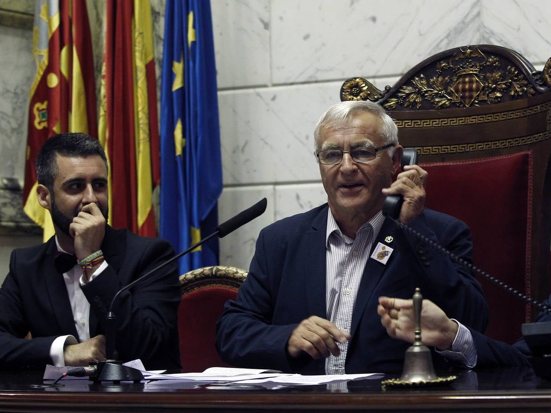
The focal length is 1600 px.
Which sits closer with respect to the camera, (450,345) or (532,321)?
(450,345)

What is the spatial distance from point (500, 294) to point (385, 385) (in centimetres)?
232

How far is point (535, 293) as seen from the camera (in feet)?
17.5

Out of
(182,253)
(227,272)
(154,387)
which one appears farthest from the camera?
(227,272)

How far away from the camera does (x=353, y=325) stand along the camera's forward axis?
470cm

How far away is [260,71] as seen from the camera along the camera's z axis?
343 inches

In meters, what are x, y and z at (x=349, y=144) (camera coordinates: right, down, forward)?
(0.24, -0.20, 5.12)

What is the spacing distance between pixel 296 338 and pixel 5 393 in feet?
3.57

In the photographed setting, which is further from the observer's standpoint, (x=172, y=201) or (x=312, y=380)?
(x=172, y=201)

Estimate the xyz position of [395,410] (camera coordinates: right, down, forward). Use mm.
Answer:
(209, 355, 2782)

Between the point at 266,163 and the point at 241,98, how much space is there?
399 millimetres

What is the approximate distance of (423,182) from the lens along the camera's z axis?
4.64 meters

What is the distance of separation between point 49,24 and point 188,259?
5.07ft

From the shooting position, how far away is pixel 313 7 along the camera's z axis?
336 inches

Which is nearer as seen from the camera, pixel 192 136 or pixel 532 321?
pixel 532 321

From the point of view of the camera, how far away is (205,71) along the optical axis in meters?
8.27

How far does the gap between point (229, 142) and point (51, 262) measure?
9.86ft

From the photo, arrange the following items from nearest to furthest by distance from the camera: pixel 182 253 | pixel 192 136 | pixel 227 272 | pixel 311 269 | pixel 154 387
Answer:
1. pixel 154 387
2. pixel 182 253
3. pixel 311 269
4. pixel 227 272
5. pixel 192 136

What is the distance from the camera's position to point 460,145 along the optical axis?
5.79 m

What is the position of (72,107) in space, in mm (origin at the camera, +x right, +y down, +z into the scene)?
(-1069, -521, 8404)

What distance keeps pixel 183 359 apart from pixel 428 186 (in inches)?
49.1

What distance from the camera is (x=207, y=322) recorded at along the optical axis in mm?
6257

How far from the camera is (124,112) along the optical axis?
8.34 m
